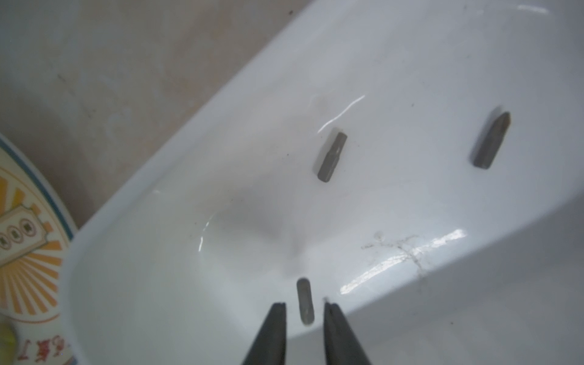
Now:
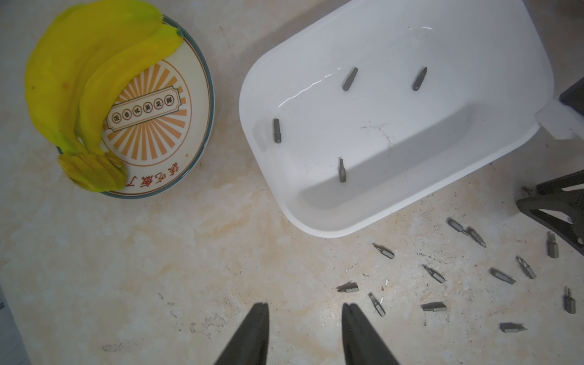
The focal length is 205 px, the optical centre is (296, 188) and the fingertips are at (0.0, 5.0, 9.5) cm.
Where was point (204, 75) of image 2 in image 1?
[46, 199]
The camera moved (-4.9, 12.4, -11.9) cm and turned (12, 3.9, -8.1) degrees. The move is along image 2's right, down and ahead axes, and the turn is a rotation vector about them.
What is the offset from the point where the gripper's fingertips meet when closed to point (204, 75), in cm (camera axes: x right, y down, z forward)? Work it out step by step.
Same point in image 1: (46, 199)
Lens distortion: small
With the camera's turn undone = (46, 199) rotated by (-12, -3.9, 8.1) degrees = (1, 205)
Disparity in x = 1 - 204 = -203 px
Pixels from centre = 1 - 296 = -295 px
Depth = (focal length * move right - pixels from centre * move ahead) / disparity = (205 * (-4.9) - (-295) * (-11.9)) / (-203) = (-1004.5 - 3510.5) / (-203) = -4515 / (-203) = 22.2 cm
Right of the camera ≈ -10.0 cm
Down from the camera ≈ -11.5 cm
From the fingertips = (right, down, depth) - fingertips = (-10.0, -11.5, 22.2) - (0.0, 5.0, 9.5) = (-10.0, -16.5, 12.7) cm
Would closing now pinch that exact spot? no
